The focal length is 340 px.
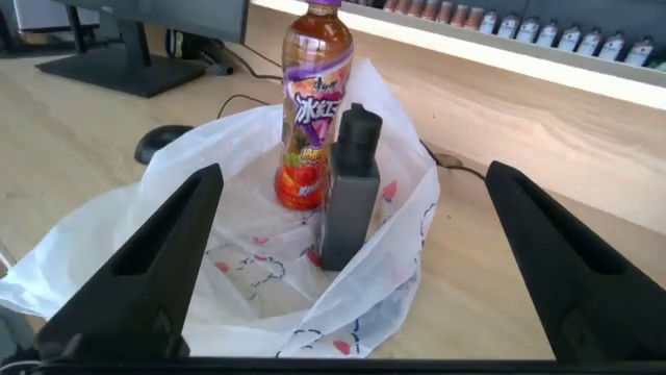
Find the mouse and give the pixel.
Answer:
(161, 141)

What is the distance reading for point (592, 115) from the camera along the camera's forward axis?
0.41 meters

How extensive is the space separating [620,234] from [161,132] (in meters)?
0.58

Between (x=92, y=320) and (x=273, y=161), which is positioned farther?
(x=273, y=161)

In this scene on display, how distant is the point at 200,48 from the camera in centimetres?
71.1

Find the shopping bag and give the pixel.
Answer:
[104,250]

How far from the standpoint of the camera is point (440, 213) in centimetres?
39.0

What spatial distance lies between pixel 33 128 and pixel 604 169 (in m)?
0.73

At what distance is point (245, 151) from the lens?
36.0cm

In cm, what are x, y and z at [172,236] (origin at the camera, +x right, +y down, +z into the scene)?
(-4.0, 1.2, 8.4)

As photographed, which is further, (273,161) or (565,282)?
(273,161)

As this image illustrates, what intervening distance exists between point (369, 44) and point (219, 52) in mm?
359

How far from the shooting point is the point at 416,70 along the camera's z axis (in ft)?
1.59

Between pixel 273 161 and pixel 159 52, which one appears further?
pixel 159 52

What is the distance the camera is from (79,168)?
379mm

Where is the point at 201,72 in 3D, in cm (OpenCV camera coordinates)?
(-26.4, -23.4, 68.0)

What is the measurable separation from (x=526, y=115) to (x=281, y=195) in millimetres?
334

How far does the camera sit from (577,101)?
0.41 m

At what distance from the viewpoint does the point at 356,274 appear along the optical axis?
0.25 meters
